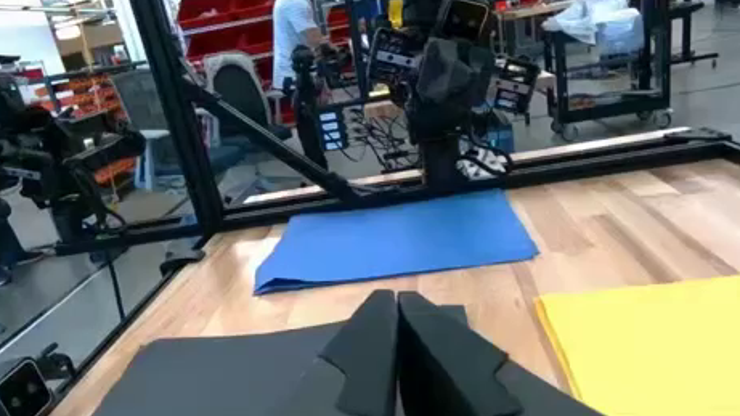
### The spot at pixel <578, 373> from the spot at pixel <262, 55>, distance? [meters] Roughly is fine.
3.59

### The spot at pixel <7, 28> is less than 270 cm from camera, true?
no

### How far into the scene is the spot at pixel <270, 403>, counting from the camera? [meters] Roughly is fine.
0.37

